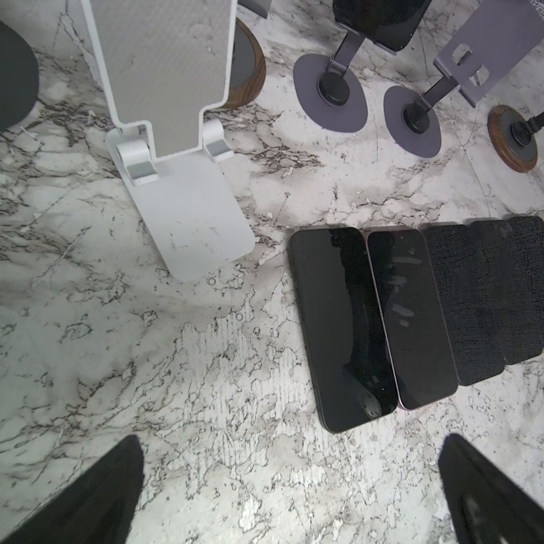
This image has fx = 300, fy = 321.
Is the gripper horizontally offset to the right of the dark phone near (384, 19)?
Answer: no
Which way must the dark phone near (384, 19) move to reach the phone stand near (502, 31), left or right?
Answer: right
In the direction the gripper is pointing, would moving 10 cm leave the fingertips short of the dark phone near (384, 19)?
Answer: yes
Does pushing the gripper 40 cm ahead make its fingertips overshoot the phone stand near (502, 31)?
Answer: yes
